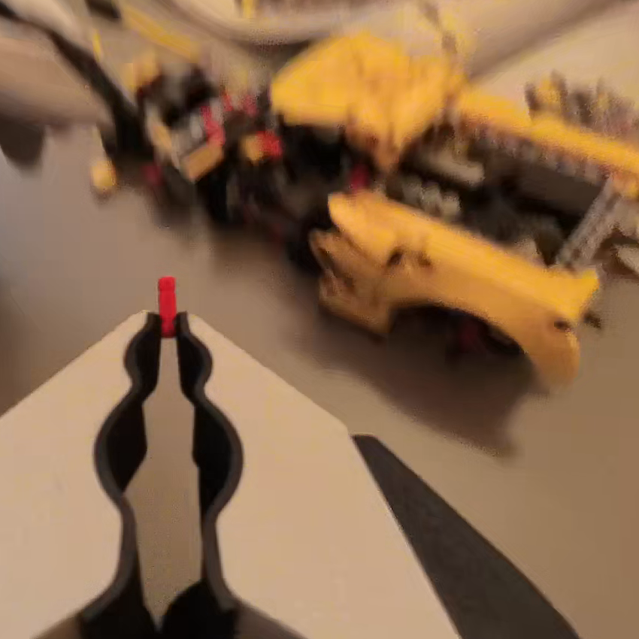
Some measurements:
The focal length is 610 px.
Of the spot at pixel 161,171 and the spot at pixel 522,298, the more distant from the viewpoint is the spot at pixel 161,171.
Of the spot at pixel 249,404 and the spot at pixel 221,162, the more distant from the viewpoint is the spot at pixel 221,162.
Of the spot at pixel 106,394 and the spot at pixel 207,316, the more distant from the viewpoint is the spot at pixel 207,316.
The spot at pixel 314,364 lies at roughly 25.5 centimetres from the camera.
Straight-line distance, the spot at pixel 522,298 to the spot at pixel 161,171: 17.3 centimetres.
From the spot at pixel 207,316 to the spot at pixel 249,404 it is 16.8 centimetres.
